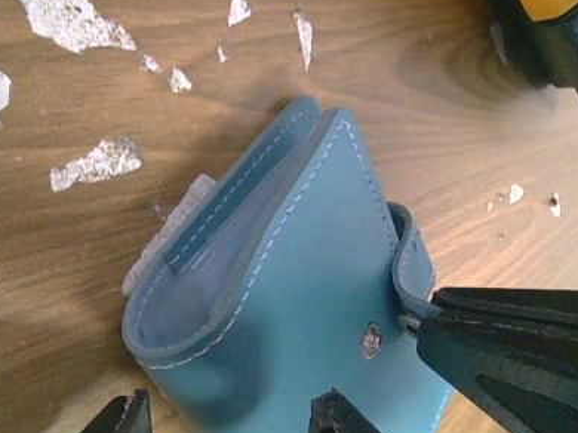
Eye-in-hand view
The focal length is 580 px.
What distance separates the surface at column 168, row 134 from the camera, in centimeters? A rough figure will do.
Depth: 11cm.
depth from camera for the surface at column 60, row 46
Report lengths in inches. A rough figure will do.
4in or so.
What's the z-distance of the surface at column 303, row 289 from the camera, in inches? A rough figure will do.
4in or so.
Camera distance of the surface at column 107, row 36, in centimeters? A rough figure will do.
About 10cm.
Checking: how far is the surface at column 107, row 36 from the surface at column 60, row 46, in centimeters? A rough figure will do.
Just about 1cm.
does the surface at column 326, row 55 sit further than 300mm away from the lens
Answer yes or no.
No.
